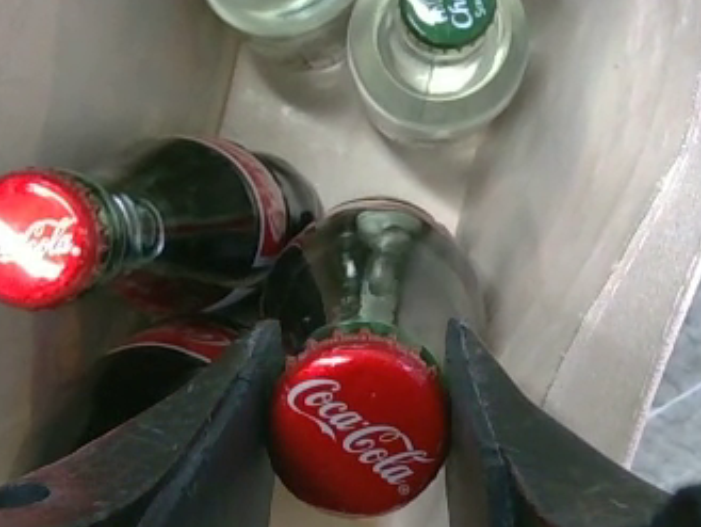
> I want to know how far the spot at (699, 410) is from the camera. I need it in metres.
0.400
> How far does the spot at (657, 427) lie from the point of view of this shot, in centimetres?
40.2
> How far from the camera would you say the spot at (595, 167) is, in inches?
9.1
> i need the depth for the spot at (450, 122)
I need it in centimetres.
29.2
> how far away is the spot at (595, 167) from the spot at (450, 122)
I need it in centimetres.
7.3
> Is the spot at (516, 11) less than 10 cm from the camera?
no
